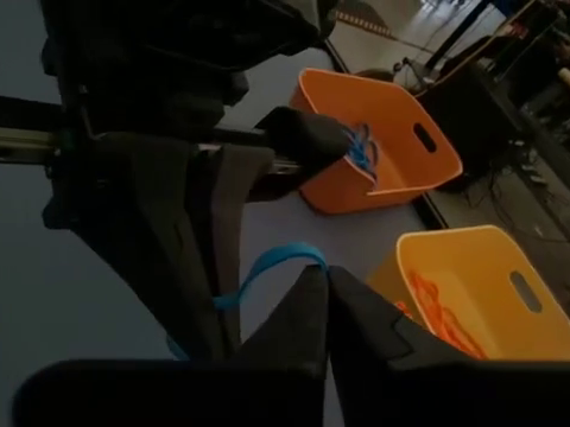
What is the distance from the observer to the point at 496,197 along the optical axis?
270.0 centimetres

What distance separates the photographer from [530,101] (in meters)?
2.52

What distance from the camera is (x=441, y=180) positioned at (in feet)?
1.49

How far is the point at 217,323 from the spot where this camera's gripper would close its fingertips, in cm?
3.8

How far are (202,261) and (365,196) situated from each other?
269 millimetres

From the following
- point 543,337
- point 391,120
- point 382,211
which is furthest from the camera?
point 391,120

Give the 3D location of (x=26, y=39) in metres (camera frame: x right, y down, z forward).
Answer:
(-0.224, -0.151, 0.334)

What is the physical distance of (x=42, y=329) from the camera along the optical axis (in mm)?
221

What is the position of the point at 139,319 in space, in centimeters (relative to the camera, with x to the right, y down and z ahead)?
(-9.4, 6.9, 25.0)

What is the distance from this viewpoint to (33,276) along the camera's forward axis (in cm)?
23.4

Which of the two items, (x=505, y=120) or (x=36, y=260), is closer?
(x=36, y=260)

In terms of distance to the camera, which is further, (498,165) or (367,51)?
(367,51)

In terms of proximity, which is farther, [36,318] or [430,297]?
[430,297]

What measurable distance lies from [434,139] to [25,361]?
457 mm

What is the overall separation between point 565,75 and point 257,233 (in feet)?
9.37

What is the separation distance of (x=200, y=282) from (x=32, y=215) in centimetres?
19.4

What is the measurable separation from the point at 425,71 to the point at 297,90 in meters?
3.19

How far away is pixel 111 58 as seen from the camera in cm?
11.5

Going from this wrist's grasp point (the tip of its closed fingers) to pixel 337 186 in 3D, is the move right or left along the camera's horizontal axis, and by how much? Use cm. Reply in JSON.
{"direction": "right", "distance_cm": 3.8}

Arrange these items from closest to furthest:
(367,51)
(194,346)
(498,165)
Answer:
(194,346), (498,165), (367,51)

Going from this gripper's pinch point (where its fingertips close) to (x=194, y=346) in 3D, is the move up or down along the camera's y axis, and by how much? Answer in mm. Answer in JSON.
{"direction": "down", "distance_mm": 22}

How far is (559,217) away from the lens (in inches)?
107.60

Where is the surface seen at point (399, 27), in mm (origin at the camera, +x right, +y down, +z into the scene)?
(1090, -1766, 3647)

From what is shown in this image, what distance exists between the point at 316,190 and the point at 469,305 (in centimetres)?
22.0

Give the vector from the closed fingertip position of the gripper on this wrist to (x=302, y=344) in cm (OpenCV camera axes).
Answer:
(-0.9, 0.2, -4.6)

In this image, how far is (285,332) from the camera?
0.07 m

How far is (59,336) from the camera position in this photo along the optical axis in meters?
0.22
